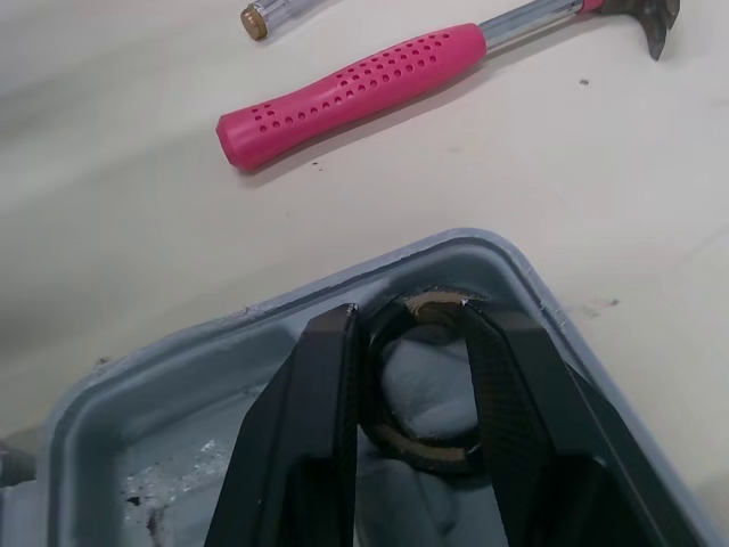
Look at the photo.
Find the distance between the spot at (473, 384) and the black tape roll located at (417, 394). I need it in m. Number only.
0.013

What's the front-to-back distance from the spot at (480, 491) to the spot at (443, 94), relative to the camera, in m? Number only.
0.086

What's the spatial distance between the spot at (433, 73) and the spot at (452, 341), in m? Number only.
0.112

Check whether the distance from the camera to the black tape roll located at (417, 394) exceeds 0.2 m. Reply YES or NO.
NO.

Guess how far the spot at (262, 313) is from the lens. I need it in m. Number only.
0.109

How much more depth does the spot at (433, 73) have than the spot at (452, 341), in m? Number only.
0.062

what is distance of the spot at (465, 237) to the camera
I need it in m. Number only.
0.111

